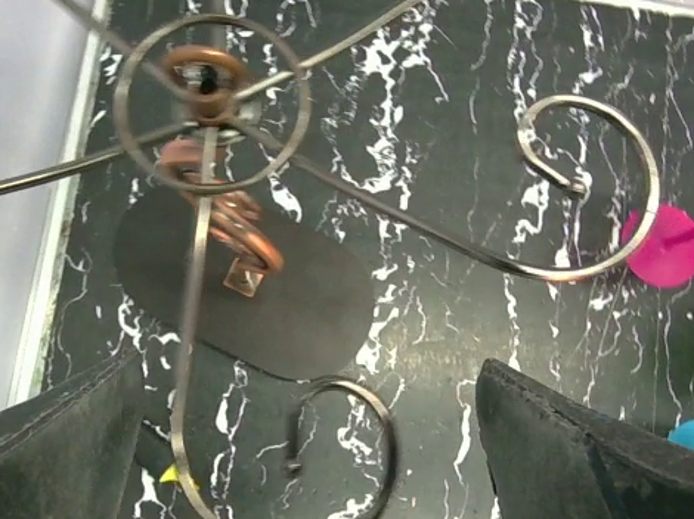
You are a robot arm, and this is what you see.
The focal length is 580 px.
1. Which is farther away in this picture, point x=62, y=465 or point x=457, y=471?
point x=457, y=471
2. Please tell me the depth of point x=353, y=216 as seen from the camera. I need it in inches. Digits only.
19.7
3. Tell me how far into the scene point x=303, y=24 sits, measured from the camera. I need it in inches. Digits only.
21.0
